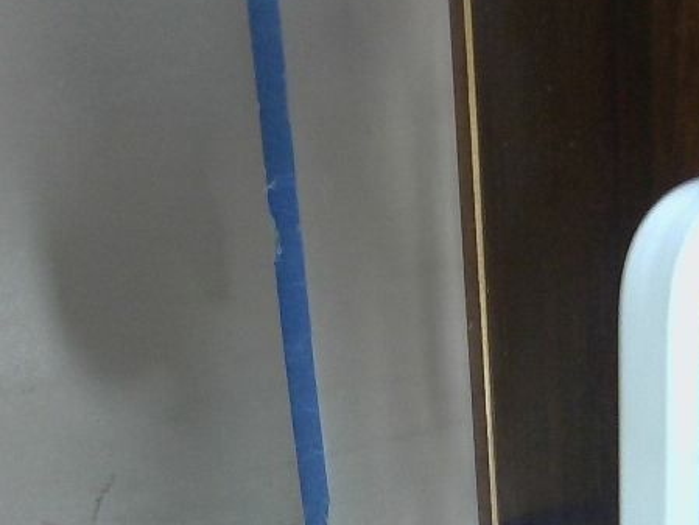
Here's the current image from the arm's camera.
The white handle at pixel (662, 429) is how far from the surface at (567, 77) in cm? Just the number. 10.8
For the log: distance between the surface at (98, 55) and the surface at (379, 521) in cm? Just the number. 18.5
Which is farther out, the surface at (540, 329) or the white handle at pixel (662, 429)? surface at (540, 329)
